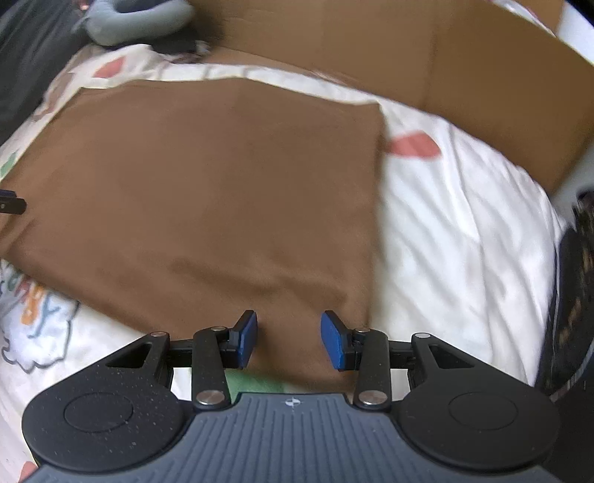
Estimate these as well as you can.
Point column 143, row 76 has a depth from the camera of 15.2 inches.
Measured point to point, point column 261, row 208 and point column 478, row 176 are 9.4 inches apart.
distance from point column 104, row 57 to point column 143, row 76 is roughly 6.6 inches
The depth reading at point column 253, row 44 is 19.3 inches.
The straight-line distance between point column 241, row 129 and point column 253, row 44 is 15.8 inches.
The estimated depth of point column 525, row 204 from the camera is 9.1 inches.
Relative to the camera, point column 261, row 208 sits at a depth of 8.5 inches.
